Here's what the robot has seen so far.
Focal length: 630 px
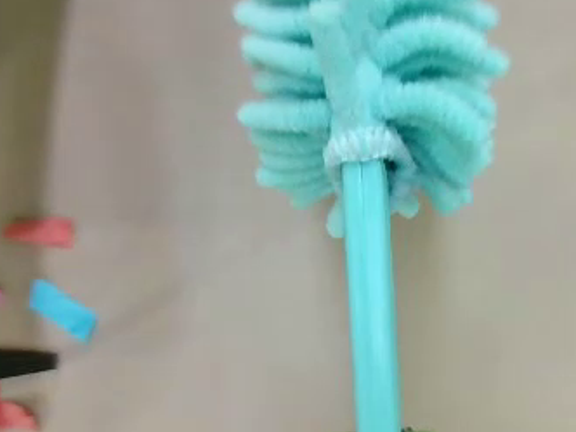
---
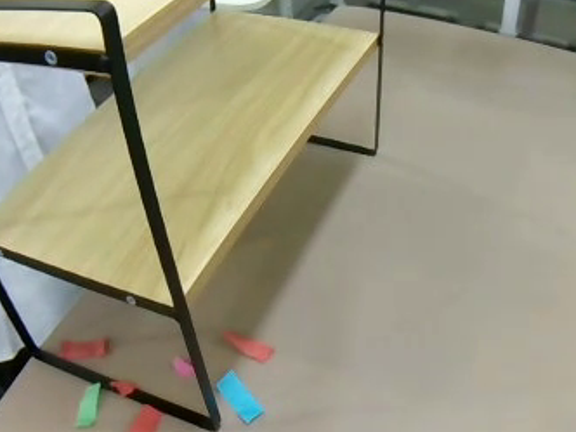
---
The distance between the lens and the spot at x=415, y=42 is 97.9 centimeters.
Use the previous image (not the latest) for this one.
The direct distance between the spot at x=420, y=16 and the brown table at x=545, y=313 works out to 28.2 centimeters.
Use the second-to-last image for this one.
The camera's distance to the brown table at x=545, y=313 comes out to 36.0 centimeters.
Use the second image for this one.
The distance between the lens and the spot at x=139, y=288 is 40.7 centimeters.
